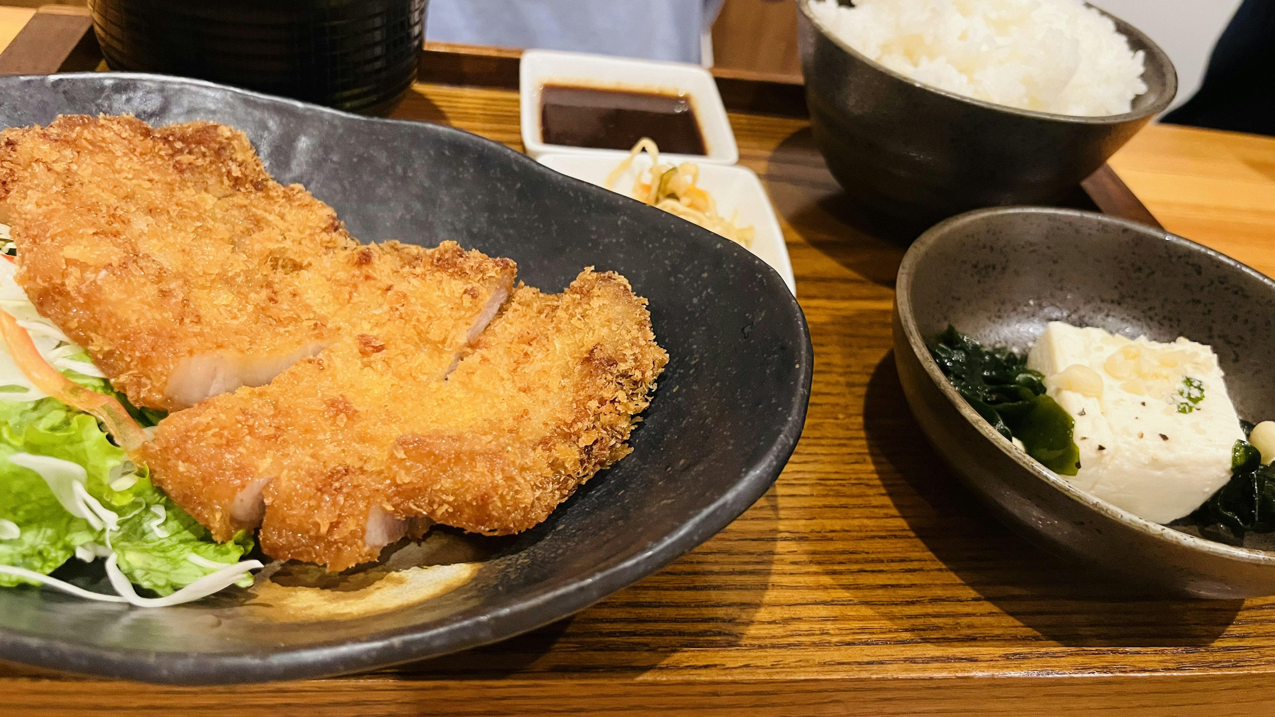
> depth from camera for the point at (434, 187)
25.7 cm
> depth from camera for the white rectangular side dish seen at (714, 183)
32.9 cm
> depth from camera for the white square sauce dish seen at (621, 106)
37.8 cm
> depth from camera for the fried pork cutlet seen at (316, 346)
21.0 cm
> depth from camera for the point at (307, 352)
20.9 cm
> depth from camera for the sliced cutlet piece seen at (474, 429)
20.0 cm
